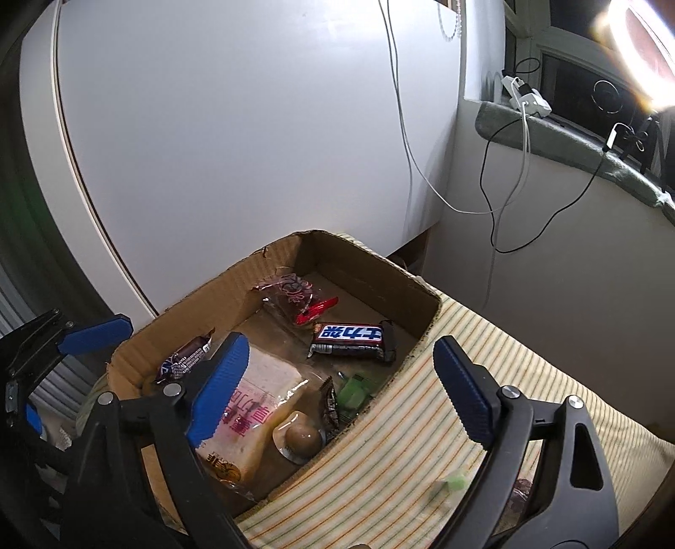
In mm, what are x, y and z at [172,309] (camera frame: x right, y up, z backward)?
(-150, -39, -198)

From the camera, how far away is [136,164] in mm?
165

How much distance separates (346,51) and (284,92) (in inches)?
4.04

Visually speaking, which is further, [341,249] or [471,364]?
[341,249]

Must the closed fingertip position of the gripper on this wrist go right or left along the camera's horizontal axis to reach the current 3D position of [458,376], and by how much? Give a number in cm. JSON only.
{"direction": "right", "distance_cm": 4.4}

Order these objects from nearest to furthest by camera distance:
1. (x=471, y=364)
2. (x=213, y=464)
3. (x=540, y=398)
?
(x=471, y=364) → (x=213, y=464) → (x=540, y=398)

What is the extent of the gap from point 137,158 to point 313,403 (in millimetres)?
263

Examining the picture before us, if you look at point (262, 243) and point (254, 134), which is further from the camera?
point (262, 243)

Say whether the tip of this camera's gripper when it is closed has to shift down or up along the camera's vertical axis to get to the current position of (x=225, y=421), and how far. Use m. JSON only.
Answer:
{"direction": "down", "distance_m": 0.073}

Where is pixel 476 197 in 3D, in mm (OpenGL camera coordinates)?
(306, 155, -509)

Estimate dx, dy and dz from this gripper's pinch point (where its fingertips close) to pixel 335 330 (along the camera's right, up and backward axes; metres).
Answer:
(-0.004, -0.019, -0.092)

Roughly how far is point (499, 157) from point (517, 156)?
0.041m

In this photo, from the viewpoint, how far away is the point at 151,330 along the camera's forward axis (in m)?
0.185

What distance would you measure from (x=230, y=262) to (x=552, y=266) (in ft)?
1.976

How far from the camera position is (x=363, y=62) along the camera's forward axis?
0.849ft

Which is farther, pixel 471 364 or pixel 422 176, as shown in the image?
pixel 422 176

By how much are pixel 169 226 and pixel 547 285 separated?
680 mm

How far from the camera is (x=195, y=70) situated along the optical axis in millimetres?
154

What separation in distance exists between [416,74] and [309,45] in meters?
0.206

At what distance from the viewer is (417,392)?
0.201 meters

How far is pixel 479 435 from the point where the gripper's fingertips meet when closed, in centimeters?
8.3

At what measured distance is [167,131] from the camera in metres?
0.171

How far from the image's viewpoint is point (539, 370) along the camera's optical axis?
193 mm

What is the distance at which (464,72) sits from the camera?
379 millimetres

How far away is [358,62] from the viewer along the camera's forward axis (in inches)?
9.99

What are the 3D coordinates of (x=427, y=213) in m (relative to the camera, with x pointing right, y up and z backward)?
(0.206, 0.122, -0.570)

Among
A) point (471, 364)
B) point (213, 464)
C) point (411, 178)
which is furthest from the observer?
point (411, 178)
